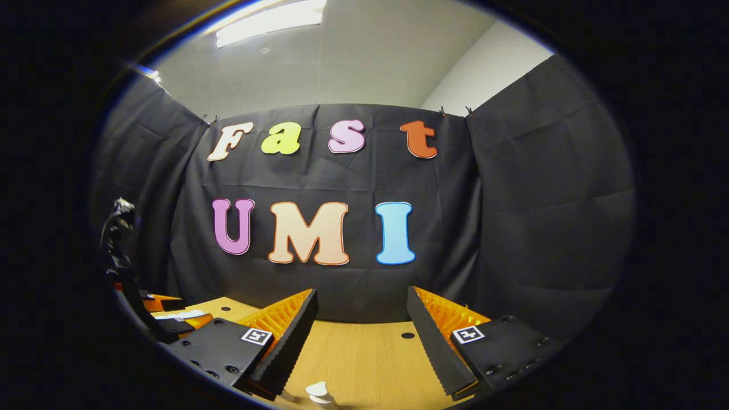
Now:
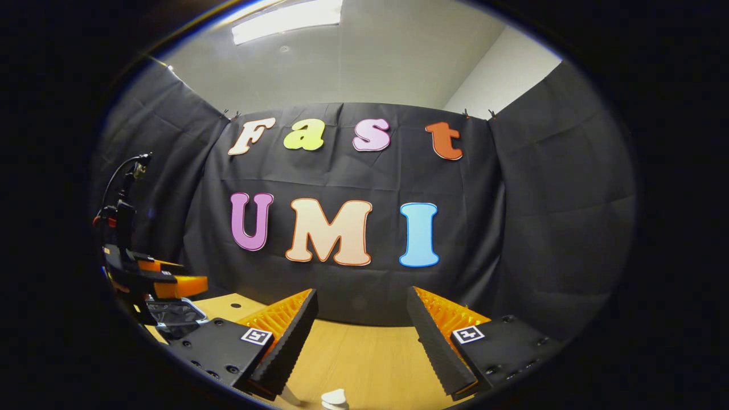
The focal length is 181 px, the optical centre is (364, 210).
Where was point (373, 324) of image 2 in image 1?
[357, 321]
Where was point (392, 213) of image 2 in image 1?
[367, 213]
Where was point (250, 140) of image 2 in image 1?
[229, 145]
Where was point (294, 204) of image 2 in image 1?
[273, 208]
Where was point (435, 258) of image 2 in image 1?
[411, 255]
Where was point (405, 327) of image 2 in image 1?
[387, 323]
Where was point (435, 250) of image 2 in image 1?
[412, 248]
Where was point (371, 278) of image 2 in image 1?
[351, 277]
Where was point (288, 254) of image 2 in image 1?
[271, 256]
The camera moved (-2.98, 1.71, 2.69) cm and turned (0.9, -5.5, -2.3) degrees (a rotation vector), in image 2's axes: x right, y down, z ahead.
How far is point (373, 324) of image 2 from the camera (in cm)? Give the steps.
In image 1: (357, 321)
Lens distortion: too large to triangulate
Depth by eye ≈ 67.3 cm
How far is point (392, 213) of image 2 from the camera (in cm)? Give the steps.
In image 1: (367, 213)
Lens distortion: small
Corrected for the turn = (367, 213) rotated by (-0.9, 5.5, 2.3) degrees = (384, 216)
Shift in x = 384 - 392 = -8 px, too small to triangulate
Depth by eye ≈ 78.4 cm
